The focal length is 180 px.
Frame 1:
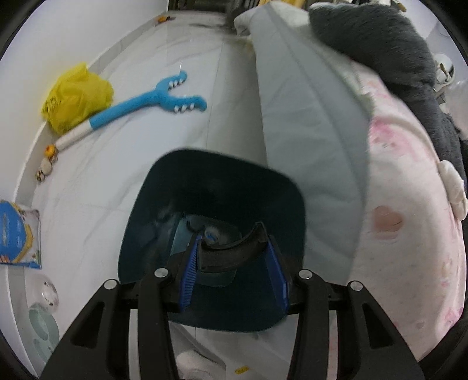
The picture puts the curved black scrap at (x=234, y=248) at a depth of 4.6 in.
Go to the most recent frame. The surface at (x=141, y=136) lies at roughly 21.3 in from the camera.
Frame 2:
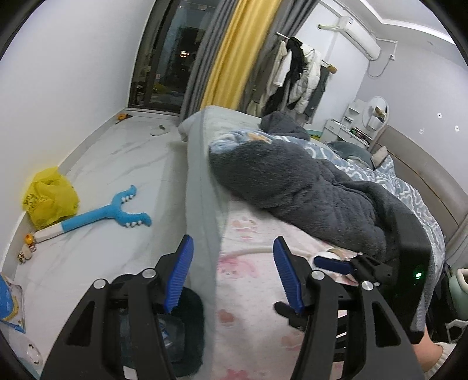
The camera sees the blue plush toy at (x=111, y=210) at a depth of 27.6 in.
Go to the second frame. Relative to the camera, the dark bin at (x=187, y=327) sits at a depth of 18.6 in.
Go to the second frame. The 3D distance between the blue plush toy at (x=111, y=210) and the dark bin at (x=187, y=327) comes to 23.8 in.
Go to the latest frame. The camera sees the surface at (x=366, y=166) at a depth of 50.1 in.
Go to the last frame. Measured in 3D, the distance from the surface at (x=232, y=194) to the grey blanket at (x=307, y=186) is 6.7 in.
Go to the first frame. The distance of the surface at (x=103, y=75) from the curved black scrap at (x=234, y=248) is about 43.7 in.
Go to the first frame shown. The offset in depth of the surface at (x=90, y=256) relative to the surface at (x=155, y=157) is -5.9 in.
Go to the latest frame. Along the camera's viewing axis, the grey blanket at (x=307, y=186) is 14.5 in out.
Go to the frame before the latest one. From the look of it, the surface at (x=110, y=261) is 15.3 in from the camera.
